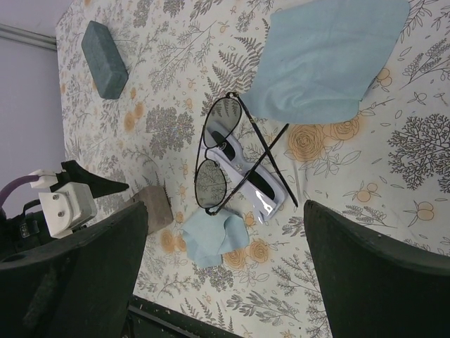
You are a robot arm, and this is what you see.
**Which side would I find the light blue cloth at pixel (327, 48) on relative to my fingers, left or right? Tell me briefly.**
Right.

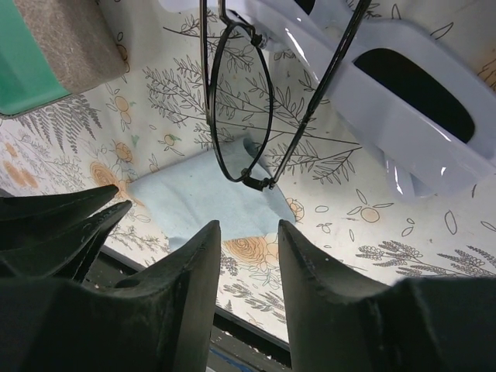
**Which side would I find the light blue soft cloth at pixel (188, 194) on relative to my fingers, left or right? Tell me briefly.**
Left.

